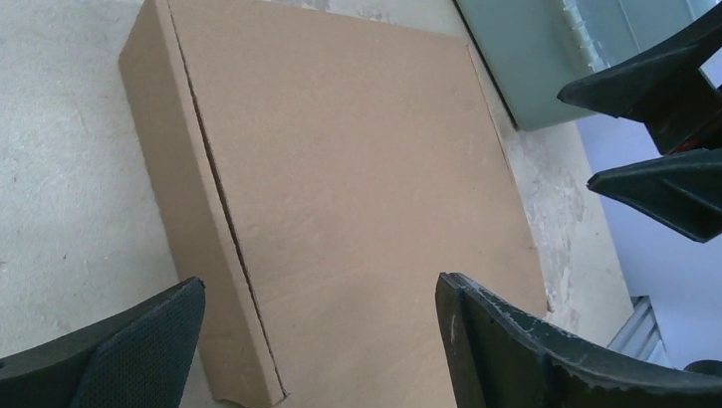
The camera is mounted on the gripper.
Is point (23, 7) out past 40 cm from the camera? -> No.
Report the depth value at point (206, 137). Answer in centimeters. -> 17.7
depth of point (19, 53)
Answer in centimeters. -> 18.9
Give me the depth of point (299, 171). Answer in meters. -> 0.203
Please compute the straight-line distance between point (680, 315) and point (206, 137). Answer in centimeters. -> 79.3
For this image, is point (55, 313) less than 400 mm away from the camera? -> Yes.
